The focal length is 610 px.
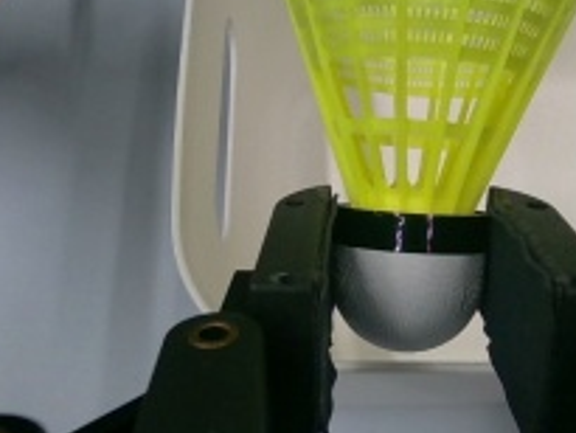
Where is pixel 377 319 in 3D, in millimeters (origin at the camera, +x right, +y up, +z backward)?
(13, -15, -90)

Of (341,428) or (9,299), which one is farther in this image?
(9,299)

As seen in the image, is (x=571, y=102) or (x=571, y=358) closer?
(x=571, y=358)

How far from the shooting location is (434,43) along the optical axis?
0.245 feet

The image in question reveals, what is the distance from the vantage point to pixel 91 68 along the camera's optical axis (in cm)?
34.6

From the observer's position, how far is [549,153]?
30.5cm

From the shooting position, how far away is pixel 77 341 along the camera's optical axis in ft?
0.95

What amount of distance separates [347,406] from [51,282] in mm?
150

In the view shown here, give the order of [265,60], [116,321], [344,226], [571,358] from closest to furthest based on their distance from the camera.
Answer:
[571,358] < [344,226] < [265,60] < [116,321]

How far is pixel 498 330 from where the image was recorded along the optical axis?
3.47 inches

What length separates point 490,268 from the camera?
9.2cm

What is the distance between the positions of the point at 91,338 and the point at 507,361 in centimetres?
24.1

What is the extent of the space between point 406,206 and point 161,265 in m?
0.23

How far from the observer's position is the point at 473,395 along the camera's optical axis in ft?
0.88

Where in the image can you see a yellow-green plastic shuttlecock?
(434, 37)

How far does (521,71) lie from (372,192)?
2.6 centimetres

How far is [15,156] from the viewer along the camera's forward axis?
0.33m

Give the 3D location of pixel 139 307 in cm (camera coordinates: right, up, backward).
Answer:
(-6.8, -4.2, -29.5)
